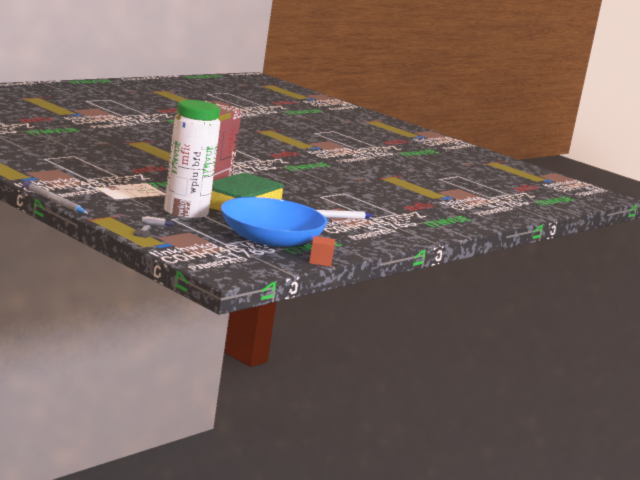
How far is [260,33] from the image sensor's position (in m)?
2.73

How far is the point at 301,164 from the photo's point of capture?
2.06m

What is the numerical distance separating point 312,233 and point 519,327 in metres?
2.51

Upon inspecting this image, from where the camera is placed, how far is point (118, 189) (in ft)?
5.82

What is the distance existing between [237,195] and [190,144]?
11.4 centimetres

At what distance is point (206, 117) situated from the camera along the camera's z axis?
5.400 ft

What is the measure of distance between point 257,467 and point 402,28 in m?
2.90

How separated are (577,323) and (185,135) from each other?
2727 millimetres

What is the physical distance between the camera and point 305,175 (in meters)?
2.00

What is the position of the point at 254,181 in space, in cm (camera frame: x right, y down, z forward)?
(-9.4, -8.4, 180.2)

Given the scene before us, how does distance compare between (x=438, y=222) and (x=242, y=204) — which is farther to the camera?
(x=438, y=222)

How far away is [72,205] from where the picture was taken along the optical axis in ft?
5.42

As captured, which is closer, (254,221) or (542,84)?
(254,221)

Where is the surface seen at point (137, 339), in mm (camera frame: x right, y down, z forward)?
(-399, 218, 2759)

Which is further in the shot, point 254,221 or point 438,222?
point 438,222

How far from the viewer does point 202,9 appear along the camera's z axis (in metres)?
2.59

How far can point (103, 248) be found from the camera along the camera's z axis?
1598 mm
